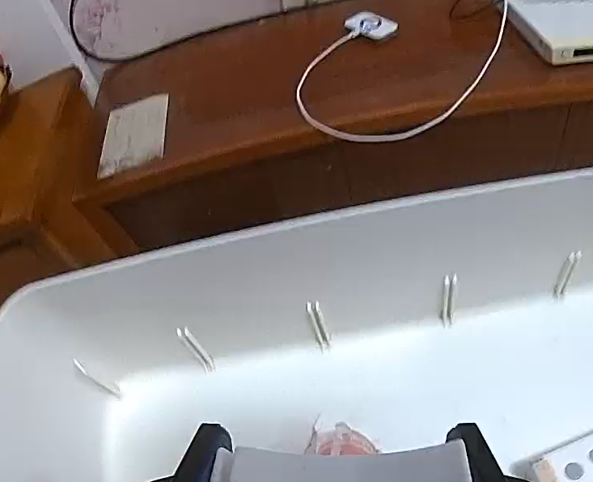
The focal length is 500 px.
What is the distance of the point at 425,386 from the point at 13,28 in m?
0.954

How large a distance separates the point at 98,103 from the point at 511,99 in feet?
2.543

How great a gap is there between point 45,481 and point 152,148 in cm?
69.7

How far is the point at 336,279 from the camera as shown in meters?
0.191

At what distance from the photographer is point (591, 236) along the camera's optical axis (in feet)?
0.600

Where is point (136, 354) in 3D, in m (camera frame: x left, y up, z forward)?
(0.076, -0.051, 0.221)

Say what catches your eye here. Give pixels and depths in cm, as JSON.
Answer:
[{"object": "wooden cabinet", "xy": [414, 73], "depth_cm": 77.3}, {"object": "pink container", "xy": [345, 443], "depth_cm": 18.3}]

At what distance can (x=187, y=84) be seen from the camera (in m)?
0.892

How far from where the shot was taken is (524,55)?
758 mm

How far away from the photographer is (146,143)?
81.4cm

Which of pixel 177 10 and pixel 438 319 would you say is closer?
pixel 438 319

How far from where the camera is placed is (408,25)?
2.829ft

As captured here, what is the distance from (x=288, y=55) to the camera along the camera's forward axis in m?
0.873

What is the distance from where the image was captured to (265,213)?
2.897 feet

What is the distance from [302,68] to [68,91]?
16.60 inches

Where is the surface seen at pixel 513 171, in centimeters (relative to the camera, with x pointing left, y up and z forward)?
(-40.0, 13.9, 86.1)

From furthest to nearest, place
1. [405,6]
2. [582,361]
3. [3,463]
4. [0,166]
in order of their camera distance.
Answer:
1. [405,6]
2. [0,166]
3. [582,361]
4. [3,463]
